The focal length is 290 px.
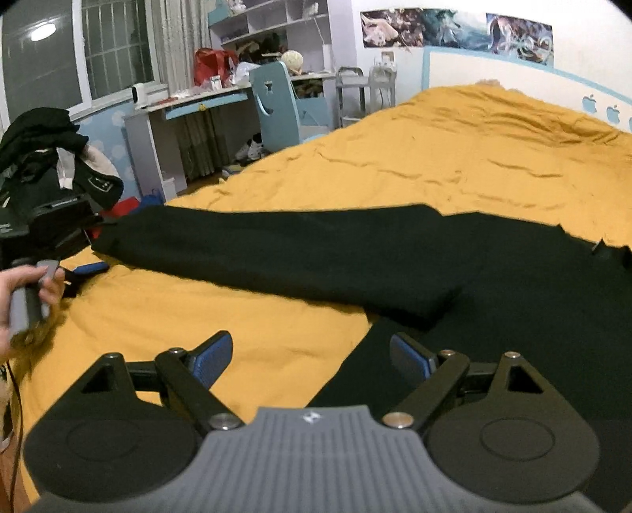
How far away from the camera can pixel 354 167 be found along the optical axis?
59.5 cm

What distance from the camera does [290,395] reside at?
209mm

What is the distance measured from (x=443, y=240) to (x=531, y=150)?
2.864 feet

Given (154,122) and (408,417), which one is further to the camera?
(154,122)

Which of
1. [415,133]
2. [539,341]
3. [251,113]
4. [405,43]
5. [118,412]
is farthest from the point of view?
[251,113]

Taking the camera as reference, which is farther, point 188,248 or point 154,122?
point 154,122

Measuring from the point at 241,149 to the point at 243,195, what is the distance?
1.981 m

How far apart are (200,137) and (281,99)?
1.531 meters

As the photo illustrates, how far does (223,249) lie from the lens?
1.197ft

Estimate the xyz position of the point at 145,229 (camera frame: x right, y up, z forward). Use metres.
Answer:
(-0.257, 0.056, 0.406)

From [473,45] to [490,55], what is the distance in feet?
0.392

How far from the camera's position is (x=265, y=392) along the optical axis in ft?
0.693

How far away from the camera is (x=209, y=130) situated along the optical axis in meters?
2.220

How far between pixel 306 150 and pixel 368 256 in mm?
446

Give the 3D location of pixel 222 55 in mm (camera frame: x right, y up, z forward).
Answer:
(-697, 1657, 1818)

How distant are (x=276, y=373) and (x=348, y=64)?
1.981 m

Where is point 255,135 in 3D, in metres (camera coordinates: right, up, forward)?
(-0.426, 0.990, 2.078)

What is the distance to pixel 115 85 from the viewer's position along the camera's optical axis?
1680mm

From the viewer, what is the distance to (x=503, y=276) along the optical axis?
0.977ft

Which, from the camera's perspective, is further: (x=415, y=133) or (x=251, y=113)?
(x=251, y=113)

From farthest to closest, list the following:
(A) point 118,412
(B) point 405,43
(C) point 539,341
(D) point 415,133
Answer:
(B) point 405,43, (D) point 415,133, (C) point 539,341, (A) point 118,412

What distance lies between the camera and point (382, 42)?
1487 mm

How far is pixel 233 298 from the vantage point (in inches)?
11.84
